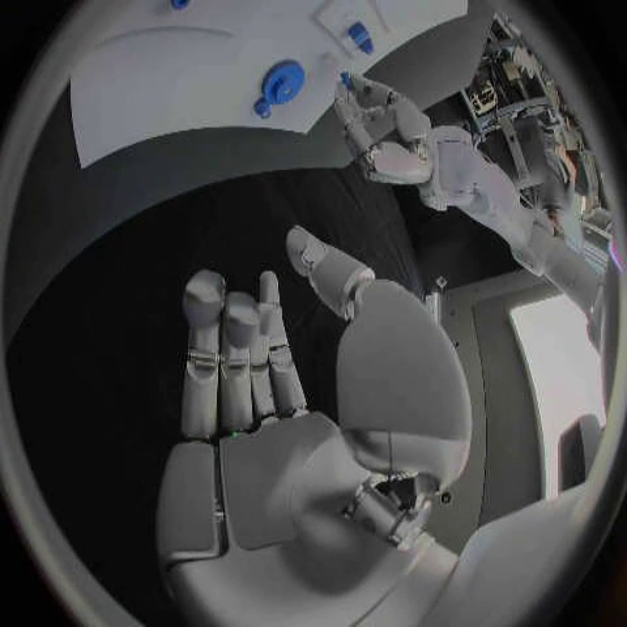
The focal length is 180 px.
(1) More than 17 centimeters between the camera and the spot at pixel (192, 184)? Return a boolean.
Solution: True
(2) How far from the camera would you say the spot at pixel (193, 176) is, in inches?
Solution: Roughly 9.2 inches from the viewpoint.
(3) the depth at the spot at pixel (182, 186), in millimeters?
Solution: 229 millimeters, roughly.
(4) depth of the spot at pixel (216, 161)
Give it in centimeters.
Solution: Maybe 24.2 centimeters.
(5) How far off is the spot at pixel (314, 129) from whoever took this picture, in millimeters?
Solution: I'd estimate 330 millimeters.
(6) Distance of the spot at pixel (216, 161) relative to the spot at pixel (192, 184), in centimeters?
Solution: Around 5.8 centimeters, point to point.
